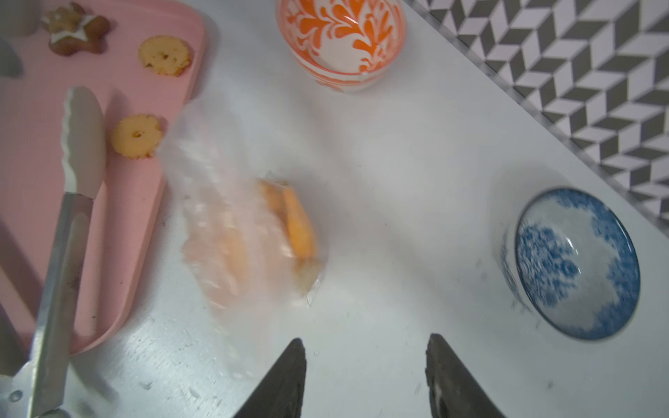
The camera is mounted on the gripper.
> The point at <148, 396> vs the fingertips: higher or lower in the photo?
lower
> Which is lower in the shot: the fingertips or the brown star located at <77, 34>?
the fingertips
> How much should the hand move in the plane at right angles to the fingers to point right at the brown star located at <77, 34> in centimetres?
left: 26.6 centimeters, up: 13.3 centimeters
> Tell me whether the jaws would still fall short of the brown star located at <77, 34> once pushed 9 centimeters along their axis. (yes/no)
yes
